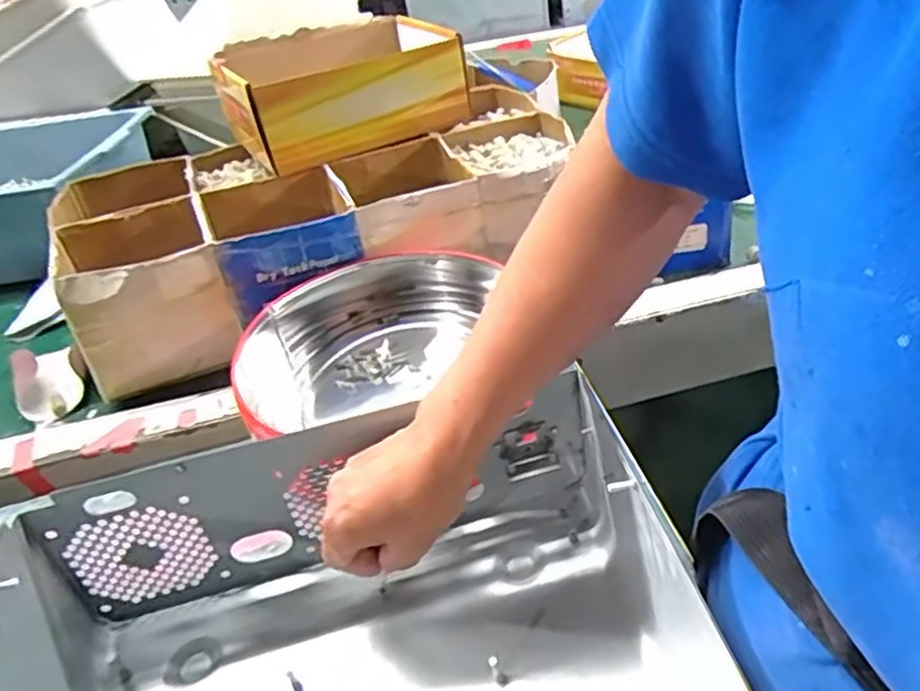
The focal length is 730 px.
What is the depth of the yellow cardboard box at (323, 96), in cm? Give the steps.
Endpoints: (226, 119), (465, 58)
Physical size ~ 27.4 cm
Size in pixels = sqrt((465 - 226)**2 + (119 - 58)**2) = 247 px
Distance from the camera = focal length * physical size / size in pixels = 730 * 27.4 / 247 = 81.0 cm
